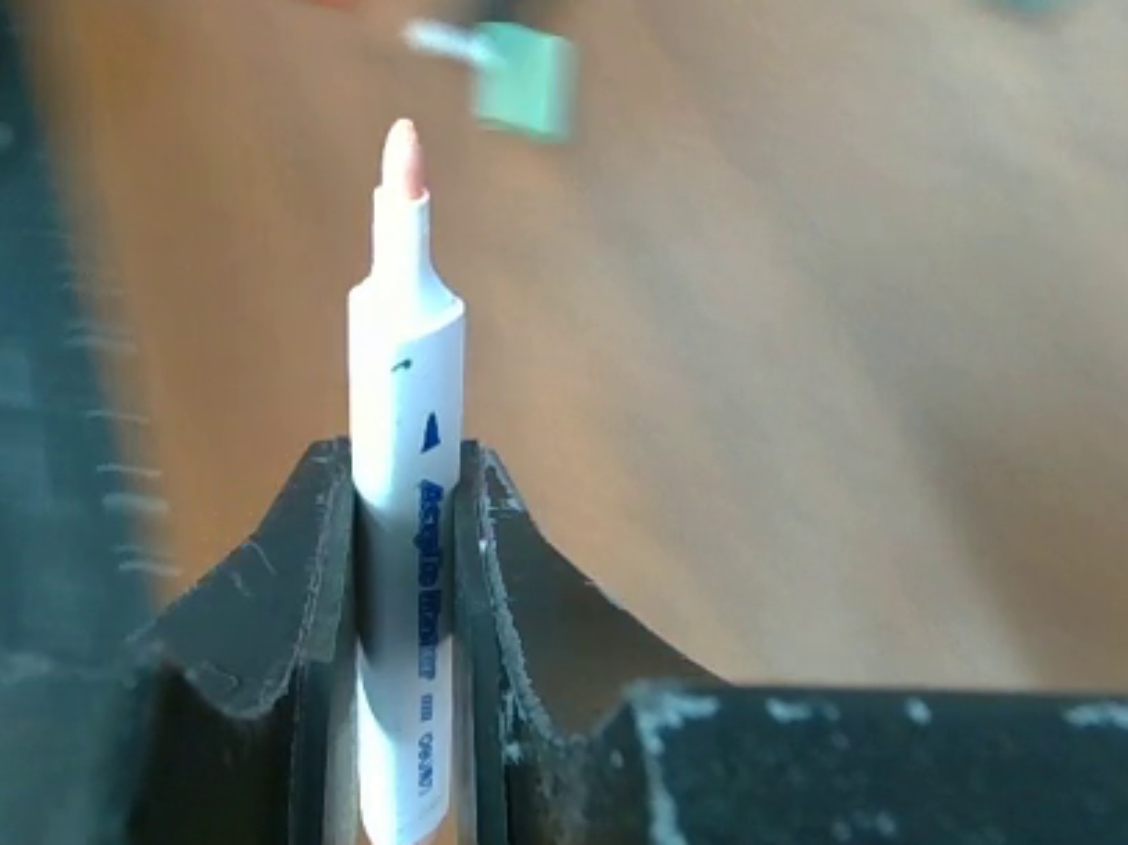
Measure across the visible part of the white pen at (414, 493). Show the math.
True size ≈ 1.0 cm
Endpoints: (358, 493), (453, 493)
Apparent size = 453 - 358 = 95 px
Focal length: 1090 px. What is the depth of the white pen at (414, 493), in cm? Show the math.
Distance from the camera = focal length * true size / apparent size = 1090 * 1.0 / 95 = 11.5 cm
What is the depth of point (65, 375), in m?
0.428
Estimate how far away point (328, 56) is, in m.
0.369
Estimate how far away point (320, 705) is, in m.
0.078
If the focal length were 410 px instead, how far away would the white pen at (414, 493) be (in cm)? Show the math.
Distance from the camera = focal length * true size / apparent size = 410 * 1.0 / 95 = 4.3 cm
